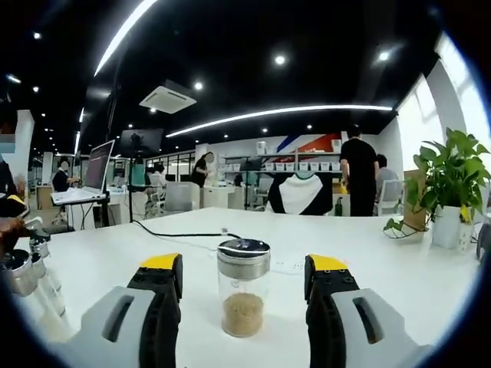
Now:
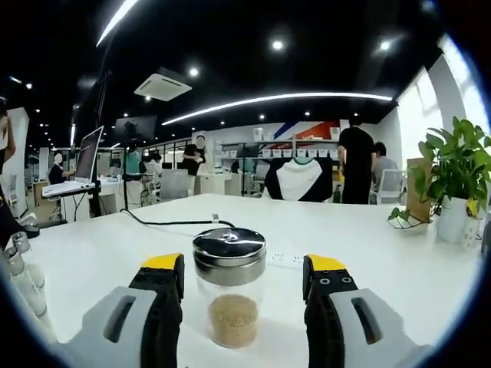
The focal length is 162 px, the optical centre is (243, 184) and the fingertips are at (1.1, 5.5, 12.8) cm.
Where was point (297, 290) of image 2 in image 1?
[297, 293]
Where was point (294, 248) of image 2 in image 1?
[295, 256]
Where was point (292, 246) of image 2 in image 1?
[293, 255]
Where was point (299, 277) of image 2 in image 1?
[300, 279]
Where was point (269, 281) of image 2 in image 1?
[272, 285]
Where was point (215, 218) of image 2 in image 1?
[224, 231]
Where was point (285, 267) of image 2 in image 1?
[286, 273]
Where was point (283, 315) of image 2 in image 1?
[284, 312]
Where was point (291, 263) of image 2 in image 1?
[291, 269]
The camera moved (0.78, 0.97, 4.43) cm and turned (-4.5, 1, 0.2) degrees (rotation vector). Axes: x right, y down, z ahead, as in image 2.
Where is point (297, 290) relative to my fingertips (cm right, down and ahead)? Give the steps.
Same point in image 1: (297, 293)
Lens distortion: too large to triangulate
Depth by eye ~ 19.2 cm
Right of the camera ~ 7.9 cm
Down from the camera ~ 15.7 cm
Offset = (right, down, depth) - fingertips = (7.9, 15.7, 19.2) - (1.1, 5.5, 12.8) = (6.8, 10.2, 6.4) cm
Between the fingers? no
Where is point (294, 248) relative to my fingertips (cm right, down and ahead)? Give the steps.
Same point in image 1: (295, 256)
Lens distortion: too large to triangulate
Depth by eye ~ 33.1 cm
Right of the camera ~ 11.6 cm
Down from the camera ~ 14.4 cm
Offset = (right, down, depth) - fingertips = (11.6, 14.4, 33.1) - (1.1, 5.5, 12.8) = (10.5, 8.9, 20.3) cm
Between the fingers? no
